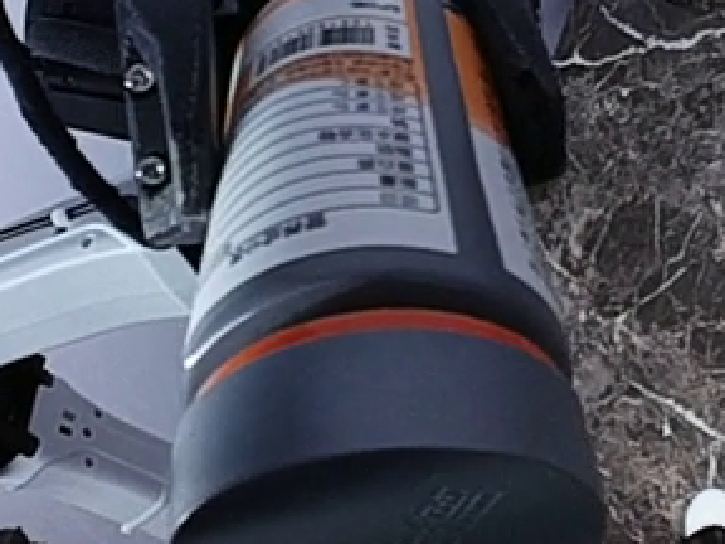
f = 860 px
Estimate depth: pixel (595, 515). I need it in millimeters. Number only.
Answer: 91
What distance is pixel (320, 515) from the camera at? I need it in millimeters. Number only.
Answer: 88
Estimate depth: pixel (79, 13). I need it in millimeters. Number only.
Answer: 261
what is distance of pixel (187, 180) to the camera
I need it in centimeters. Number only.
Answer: 13.0
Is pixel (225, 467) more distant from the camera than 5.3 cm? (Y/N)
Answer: Y
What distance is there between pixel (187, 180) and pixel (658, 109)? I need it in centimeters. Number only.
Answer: 48.2
